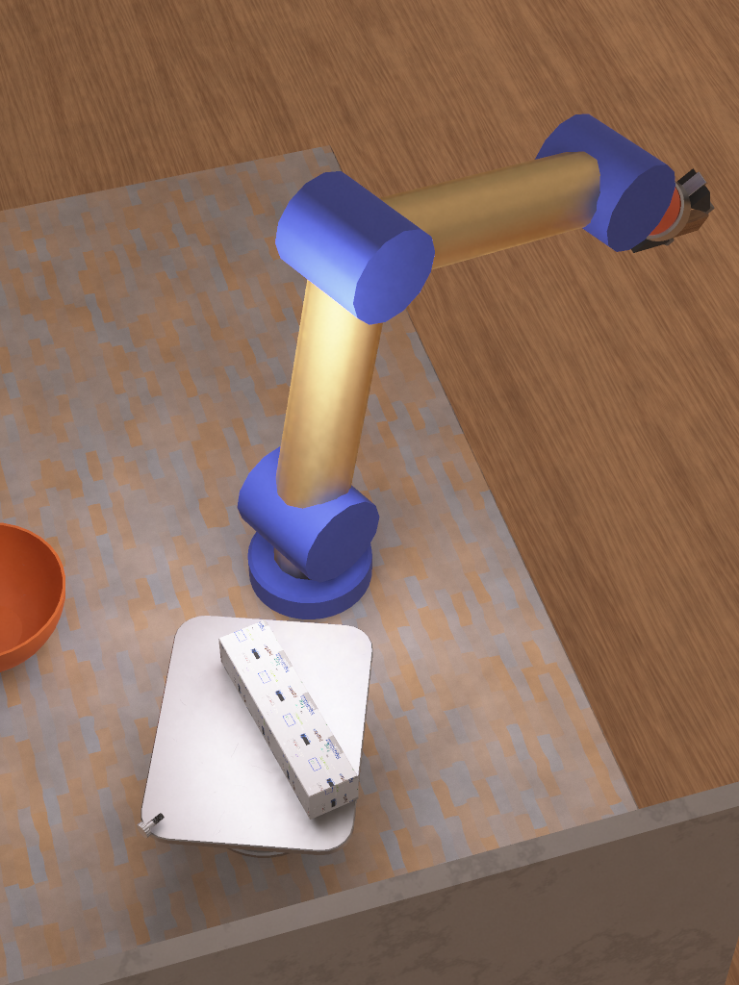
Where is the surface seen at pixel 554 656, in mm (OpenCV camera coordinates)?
(185, 163, 1934)

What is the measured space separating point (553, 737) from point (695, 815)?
1.321 feet

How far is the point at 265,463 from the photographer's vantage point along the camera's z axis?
6.275ft

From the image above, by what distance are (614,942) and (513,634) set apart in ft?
1.409

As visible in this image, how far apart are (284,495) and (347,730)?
0.266 m

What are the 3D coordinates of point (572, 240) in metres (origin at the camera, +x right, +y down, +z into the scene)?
(0.378, -0.470, 3.622)

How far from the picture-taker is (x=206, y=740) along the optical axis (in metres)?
1.728

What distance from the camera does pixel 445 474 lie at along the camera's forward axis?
2.092 m

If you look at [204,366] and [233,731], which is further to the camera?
[204,366]

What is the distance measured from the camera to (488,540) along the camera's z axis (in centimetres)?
203.2

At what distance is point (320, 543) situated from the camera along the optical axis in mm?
1877

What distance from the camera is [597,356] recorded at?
11.231 ft

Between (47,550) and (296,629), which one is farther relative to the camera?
(47,550)

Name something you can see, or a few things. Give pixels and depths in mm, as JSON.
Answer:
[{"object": "bolt", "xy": [149, 825], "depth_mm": 1660}]

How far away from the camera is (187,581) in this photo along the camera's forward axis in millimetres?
1997

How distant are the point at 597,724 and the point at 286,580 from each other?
0.341m

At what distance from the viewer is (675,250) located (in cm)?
360.4

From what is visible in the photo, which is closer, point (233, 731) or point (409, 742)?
point (233, 731)
